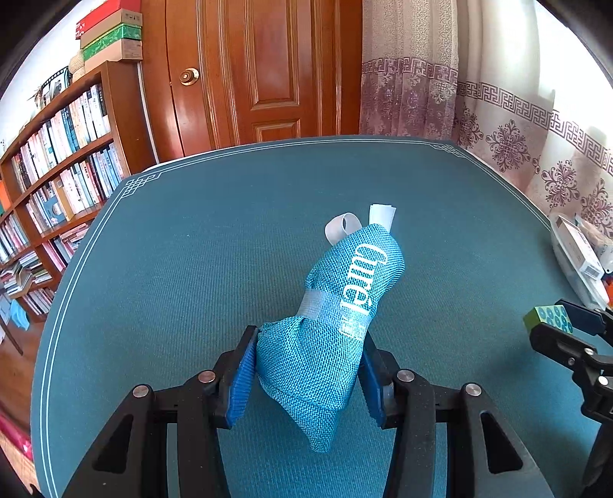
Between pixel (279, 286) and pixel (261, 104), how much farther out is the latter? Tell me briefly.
540 mm more distance.
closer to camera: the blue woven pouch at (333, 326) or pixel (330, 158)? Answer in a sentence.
I'd say the blue woven pouch at (333, 326).
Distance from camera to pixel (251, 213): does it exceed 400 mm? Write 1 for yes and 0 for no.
0
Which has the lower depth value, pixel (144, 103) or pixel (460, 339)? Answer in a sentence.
It's pixel (460, 339).
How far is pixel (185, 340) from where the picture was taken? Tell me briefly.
Roughly 146 mm from the viewpoint.
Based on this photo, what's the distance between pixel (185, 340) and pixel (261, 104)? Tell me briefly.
Estimated: 888 mm.
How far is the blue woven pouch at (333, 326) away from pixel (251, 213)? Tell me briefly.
187 mm
